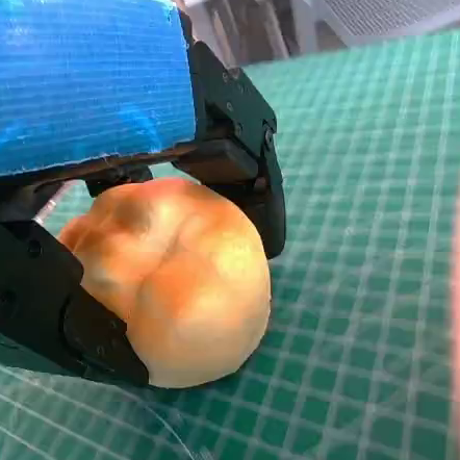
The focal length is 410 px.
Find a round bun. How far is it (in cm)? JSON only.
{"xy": [172, 255], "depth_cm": 11.5}
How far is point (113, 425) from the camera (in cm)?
13.8
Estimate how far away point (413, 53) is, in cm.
23.8
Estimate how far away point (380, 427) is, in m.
0.107
